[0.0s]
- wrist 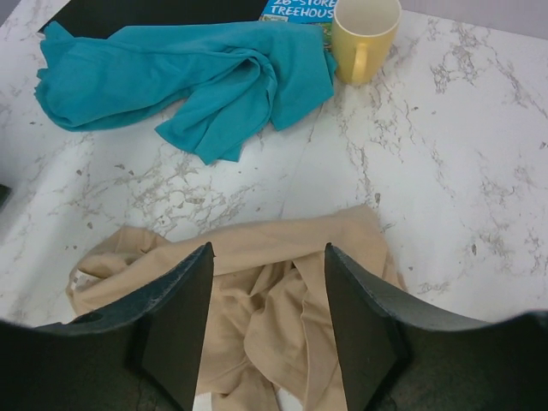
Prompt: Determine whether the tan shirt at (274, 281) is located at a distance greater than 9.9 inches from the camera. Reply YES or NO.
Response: YES

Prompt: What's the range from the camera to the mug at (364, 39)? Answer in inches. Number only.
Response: 15.3

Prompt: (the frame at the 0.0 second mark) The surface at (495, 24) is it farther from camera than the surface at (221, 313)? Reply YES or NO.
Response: YES

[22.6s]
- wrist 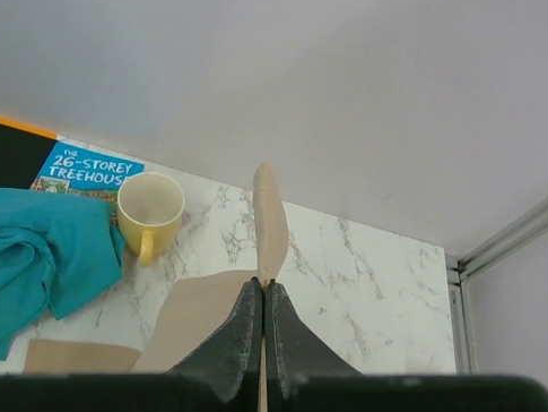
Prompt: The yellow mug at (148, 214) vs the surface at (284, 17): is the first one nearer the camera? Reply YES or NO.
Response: NO

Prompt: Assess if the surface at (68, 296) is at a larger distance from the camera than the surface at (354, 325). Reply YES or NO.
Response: NO

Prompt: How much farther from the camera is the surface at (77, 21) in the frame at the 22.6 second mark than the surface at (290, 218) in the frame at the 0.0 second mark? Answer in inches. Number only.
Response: 3.2

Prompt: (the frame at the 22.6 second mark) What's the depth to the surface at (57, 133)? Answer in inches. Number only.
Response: 26.0

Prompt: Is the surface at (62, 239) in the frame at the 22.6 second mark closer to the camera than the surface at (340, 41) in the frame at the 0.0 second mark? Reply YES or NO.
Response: NO

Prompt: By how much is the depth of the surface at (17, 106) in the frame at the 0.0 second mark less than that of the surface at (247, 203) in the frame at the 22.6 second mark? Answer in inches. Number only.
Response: 7.1

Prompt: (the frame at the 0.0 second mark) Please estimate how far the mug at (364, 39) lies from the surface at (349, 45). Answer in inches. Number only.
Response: 0.8

